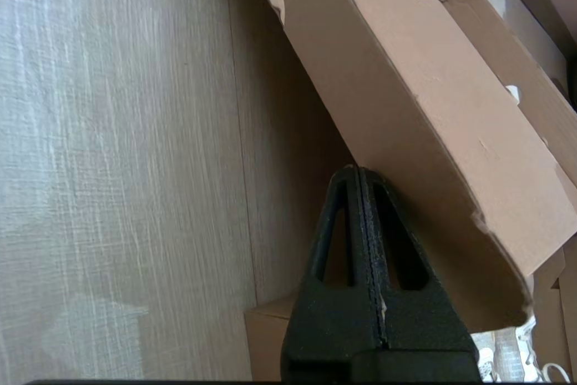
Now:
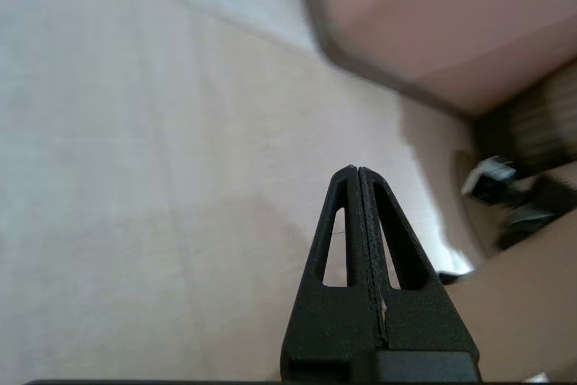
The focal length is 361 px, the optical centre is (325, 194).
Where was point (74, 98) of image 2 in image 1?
out of view
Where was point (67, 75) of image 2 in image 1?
out of view
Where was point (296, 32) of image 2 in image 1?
out of view
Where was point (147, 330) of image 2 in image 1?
[154, 98]
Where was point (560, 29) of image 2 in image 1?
out of view
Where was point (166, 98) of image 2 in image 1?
out of view
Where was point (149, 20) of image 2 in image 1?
out of view
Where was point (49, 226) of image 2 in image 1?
out of view
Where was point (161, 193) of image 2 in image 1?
out of view
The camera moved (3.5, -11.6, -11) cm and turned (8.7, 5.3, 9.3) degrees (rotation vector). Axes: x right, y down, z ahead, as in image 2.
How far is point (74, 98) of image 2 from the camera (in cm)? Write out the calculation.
Same point in image 1: out of view, so can't triangulate
Depth by eye ≈ 31.1 cm
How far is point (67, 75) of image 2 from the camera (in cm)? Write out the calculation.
Same point in image 1: out of view, so can't triangulate
Depth by eye ≈ 31.3 cm
